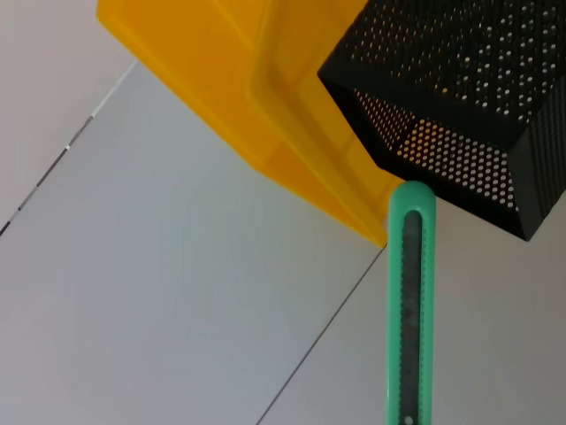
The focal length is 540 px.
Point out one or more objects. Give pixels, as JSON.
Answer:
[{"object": "knife", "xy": [409, 310]}]

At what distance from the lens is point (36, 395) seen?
0.519m

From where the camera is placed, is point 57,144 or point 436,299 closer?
point 436,299

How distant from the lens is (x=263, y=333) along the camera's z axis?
43.9 centimetres

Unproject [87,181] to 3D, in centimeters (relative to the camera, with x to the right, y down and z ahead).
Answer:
(-21.3, -3.7, 60.9)

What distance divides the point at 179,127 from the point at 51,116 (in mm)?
158

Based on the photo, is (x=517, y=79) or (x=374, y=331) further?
(x=374, y=331)

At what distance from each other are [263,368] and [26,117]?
1.280 feet

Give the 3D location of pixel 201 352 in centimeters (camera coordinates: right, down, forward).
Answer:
(-6.4, 11.7, 45.7)

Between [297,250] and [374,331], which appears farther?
[297,250]

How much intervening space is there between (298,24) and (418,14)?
2.82 inches

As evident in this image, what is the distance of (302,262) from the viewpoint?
44.8cm

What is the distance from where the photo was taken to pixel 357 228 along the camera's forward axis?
1.227 ft

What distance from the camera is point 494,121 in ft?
0.485

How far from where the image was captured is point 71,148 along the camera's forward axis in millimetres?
645

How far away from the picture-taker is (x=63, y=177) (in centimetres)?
63.1

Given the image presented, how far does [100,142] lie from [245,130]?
0.281m

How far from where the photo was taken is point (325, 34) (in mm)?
250
